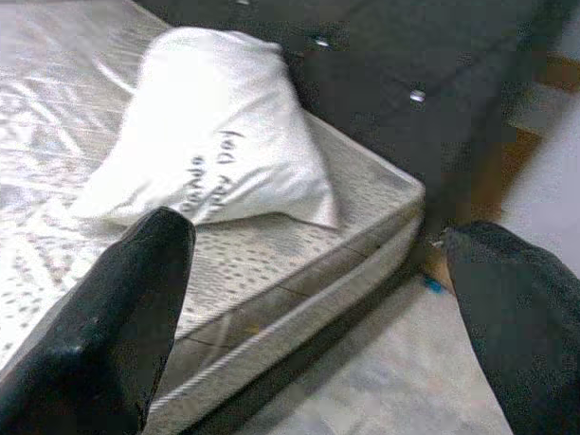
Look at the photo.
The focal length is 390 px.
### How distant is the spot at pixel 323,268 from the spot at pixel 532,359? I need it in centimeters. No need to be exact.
They're about 56 cm apart.

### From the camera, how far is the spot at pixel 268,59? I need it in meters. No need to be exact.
Roughly 0.77 m from the viewpoint.

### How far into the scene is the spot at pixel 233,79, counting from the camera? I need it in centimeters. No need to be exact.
Close to 67 cm.

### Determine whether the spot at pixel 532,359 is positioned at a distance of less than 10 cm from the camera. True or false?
True.

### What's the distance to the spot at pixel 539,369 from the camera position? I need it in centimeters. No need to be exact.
Looks like 7 cm.

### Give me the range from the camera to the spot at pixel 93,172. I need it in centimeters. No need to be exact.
Around 62 cm.

